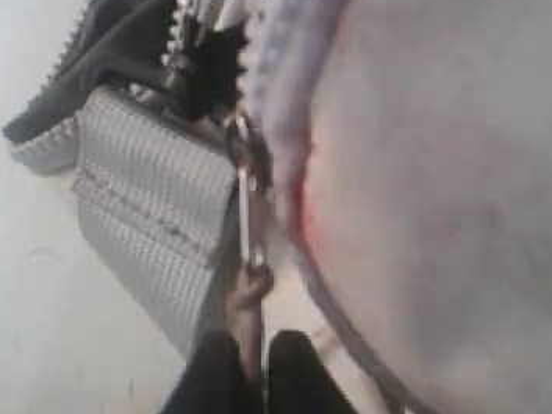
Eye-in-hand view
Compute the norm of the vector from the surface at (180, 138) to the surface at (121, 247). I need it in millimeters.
33 millimeters
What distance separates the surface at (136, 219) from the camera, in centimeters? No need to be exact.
17 centimeters
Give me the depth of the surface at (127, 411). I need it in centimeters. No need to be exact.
20 centimeters
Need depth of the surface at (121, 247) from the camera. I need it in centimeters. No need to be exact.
18 centimeters
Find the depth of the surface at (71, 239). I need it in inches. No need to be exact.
9 inches
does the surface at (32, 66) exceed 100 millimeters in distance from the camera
Yes
